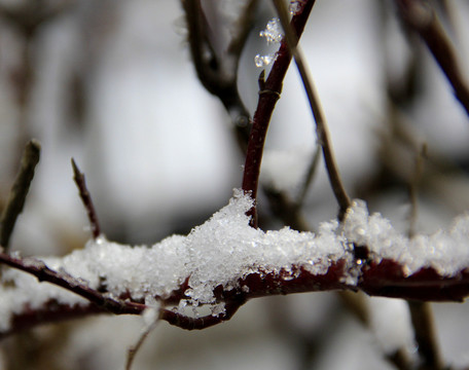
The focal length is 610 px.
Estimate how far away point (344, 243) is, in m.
0.16
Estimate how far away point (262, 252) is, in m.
0.17
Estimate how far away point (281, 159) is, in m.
0.23
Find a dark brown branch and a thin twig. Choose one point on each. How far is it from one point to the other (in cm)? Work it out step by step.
Dark brown branch: at (86, 200), depth ≈ 18.8 cm
Thin twig: at (416, 189), depth ≈ 20.8 cm
Gap in the image plane ≈ 10.8 cm
Depth gap = 20.8 - 18.8 = 2.0 cm
Distance = √(gap in the image plane² + depth gap²) = √(10.8² + 2.0²) = 11.0 cm
